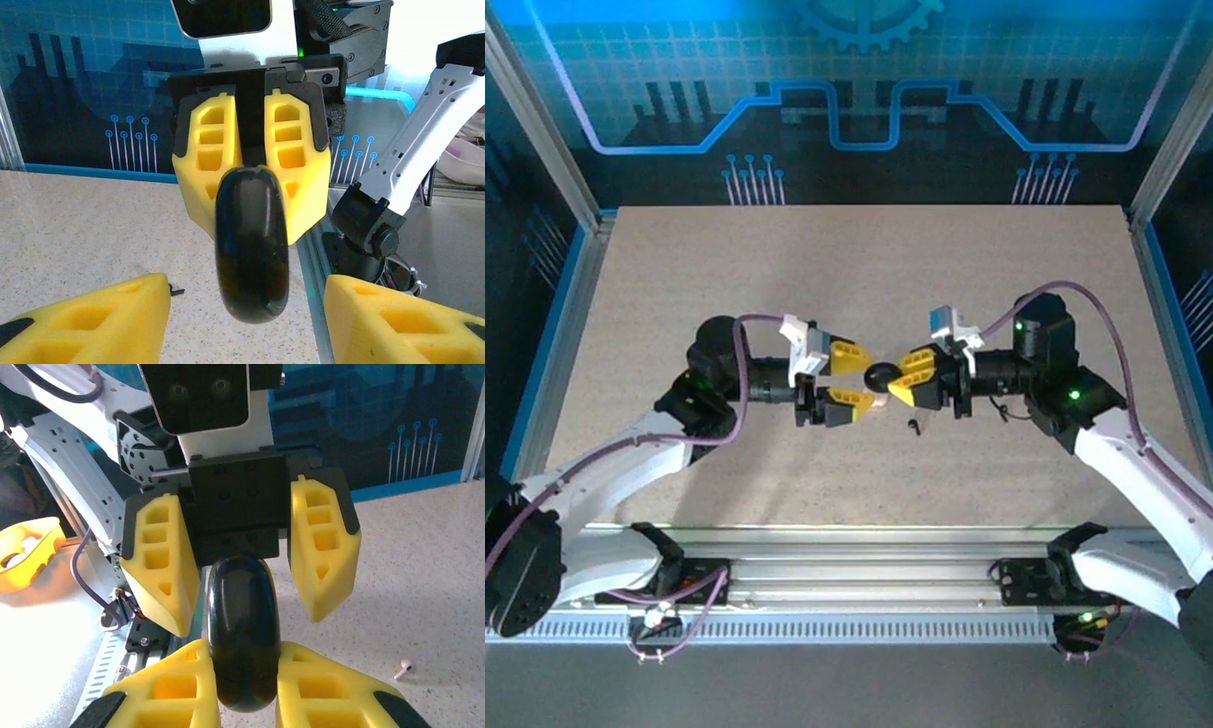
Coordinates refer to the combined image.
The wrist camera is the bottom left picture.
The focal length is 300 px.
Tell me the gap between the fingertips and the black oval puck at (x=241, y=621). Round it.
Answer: About 1 in from the black oval puck at (x=241, y=621).
